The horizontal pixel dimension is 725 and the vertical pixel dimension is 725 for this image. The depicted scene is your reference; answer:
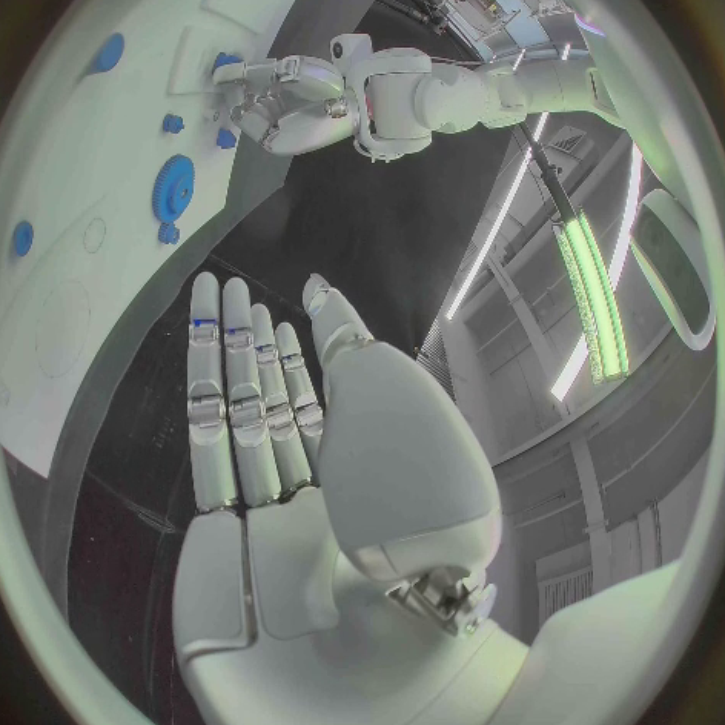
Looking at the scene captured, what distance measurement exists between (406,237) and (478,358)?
2.04 meters

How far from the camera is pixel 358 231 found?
0.91 m

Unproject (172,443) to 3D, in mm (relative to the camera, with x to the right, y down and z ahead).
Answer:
(-633, 220, 493)

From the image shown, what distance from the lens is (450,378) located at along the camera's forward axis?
167.3 cm

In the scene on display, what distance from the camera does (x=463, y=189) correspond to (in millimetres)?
1002

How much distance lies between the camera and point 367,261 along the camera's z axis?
98.4cm

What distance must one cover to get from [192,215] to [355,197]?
31.65 inches

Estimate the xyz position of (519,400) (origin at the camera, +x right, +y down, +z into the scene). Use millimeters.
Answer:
(1890, 362, 2059)

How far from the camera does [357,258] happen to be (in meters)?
0.96

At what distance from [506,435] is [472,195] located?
2.03m

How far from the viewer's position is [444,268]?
1.14 meters

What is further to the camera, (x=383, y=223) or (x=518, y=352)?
(x=518, y=352)

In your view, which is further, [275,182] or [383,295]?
[383,295]

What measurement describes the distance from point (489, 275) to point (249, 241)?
8.797ft

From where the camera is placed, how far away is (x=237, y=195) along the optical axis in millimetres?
312

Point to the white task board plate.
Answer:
(85,240)

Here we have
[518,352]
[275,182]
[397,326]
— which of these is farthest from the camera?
[518,352]

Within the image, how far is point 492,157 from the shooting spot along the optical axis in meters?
0.98
